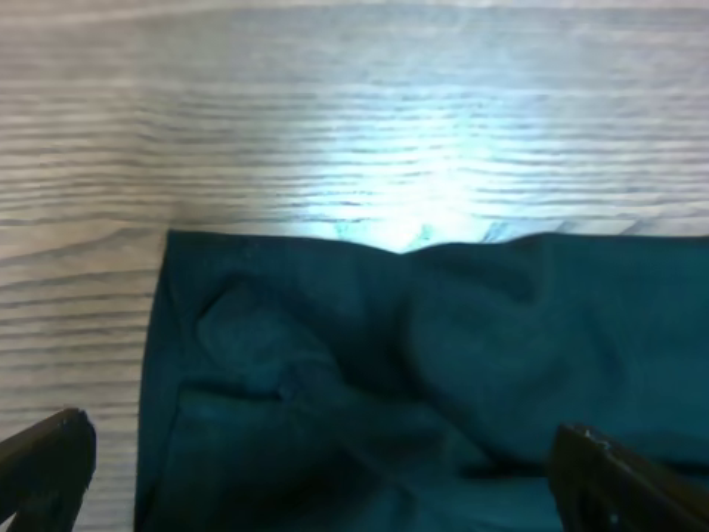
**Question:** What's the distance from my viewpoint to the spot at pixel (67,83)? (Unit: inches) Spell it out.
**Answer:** seven inches

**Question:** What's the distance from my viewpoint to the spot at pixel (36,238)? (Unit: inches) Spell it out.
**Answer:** seven inches

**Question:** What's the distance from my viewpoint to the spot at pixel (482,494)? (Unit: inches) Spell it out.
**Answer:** eight inches

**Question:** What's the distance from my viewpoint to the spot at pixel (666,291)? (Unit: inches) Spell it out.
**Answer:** eight inches

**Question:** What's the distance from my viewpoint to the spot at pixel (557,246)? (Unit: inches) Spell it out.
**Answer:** eight inches

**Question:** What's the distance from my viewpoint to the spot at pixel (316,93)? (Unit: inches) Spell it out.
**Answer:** eight inches

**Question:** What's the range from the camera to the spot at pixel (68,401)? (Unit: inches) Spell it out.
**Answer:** seven inches

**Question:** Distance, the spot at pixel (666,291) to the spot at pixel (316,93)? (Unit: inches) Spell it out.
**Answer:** seven inches

